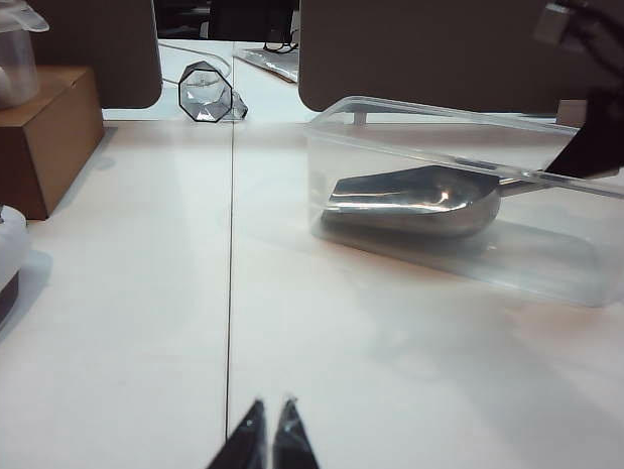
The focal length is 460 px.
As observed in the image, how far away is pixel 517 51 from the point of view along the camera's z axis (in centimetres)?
69.5

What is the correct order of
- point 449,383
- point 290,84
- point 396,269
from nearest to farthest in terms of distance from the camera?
point 449,383 → point 396,269 → point 290,84

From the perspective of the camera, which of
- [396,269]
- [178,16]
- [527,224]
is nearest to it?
[527,224]

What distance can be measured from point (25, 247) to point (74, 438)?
0.159m

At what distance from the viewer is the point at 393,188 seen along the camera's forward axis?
15.82 inches

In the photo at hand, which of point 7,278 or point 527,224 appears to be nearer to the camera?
point 7,278

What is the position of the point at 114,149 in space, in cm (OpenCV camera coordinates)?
(-25.5, -11.0, 60.0)

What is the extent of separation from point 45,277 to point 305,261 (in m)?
0.209

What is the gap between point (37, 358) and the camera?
0.298 m

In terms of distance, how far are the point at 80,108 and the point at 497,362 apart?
1.698 ft

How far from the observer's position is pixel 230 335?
1.059 ft

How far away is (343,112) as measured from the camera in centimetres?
47.1

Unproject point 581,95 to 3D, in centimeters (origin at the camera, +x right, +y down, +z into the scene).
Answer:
(44.1, -22.8, 74.6)

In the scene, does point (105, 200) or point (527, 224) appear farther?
point (105, 200)

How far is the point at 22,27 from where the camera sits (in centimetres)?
41.9

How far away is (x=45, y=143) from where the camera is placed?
44.4 cm

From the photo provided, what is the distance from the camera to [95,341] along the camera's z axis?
31.3 cm

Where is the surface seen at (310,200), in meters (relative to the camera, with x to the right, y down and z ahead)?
(-0.001, -0.033, 0.440)

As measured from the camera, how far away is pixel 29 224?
17.18 inches

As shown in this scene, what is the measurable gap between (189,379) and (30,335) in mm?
119

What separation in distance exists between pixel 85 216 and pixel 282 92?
53.3 centimetres

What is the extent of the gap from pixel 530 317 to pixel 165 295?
0.284 m

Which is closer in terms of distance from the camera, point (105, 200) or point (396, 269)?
point (396, 269)
